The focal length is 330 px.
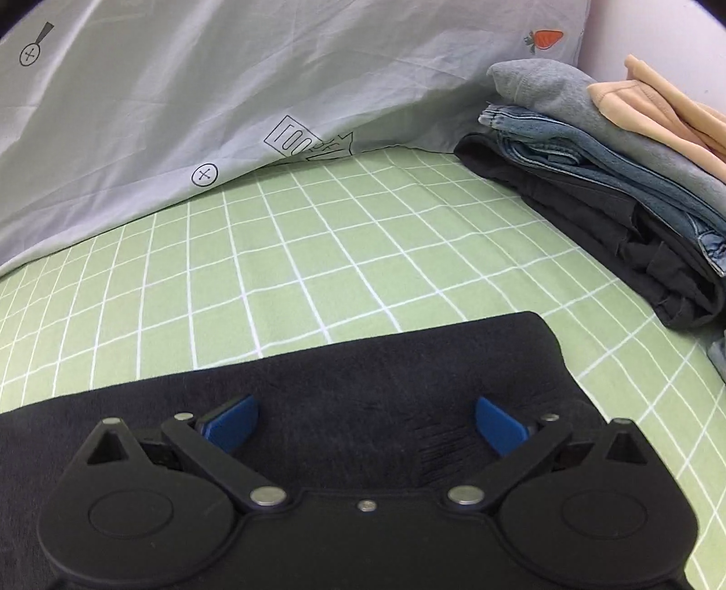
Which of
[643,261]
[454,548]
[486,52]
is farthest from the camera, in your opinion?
[486,52]

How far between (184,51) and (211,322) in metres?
0.273

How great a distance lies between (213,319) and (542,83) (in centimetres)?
30.8

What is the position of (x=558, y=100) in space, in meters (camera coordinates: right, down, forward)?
(0.155, -0.176, 0.205)

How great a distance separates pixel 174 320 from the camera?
0.191 metres

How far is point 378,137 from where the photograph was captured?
1.174ft

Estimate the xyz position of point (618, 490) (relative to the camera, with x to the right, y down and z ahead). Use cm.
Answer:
(4.9, 3.5, 4.6)

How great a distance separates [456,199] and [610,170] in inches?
5.95

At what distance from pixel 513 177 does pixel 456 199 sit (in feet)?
0.253

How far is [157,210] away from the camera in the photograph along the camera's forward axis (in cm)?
29.3

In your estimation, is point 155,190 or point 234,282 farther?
point 155,190

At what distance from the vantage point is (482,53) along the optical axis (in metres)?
0.285

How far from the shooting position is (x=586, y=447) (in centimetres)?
7.3

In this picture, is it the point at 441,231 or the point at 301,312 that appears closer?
the point at 301,312

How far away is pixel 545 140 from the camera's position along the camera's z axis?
23.8 cm

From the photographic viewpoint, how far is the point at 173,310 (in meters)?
0.197

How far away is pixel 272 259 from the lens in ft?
0.765

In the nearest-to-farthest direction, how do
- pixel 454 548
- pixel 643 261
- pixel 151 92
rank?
pixel 454 548 → pixel 643 261 → pixel 151 92

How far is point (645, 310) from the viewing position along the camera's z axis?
20.7cm

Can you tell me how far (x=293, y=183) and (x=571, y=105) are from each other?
27.2cm

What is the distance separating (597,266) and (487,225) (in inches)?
4.18

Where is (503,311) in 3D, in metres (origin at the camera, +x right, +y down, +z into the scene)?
(0.084, -0.002, 0.202)
